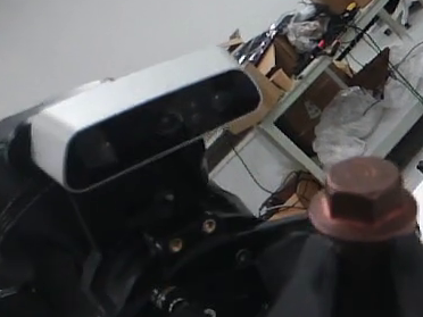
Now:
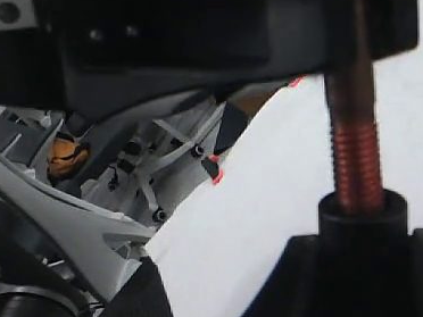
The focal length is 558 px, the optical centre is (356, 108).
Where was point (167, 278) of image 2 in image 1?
out of view
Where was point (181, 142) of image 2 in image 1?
hidden
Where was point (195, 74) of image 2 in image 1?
moved
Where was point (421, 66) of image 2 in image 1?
out of view
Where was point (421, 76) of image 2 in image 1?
out of view
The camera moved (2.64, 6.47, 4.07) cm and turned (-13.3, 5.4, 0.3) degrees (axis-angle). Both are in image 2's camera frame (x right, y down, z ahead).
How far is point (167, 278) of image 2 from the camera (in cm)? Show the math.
Same point in image 1: out of view, so can't triangulate
Depth ≈ 63.4 cm
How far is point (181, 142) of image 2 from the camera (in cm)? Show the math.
Same point in image 1: hidden, so can't triangulate
Depth ≈ 347.2 cm
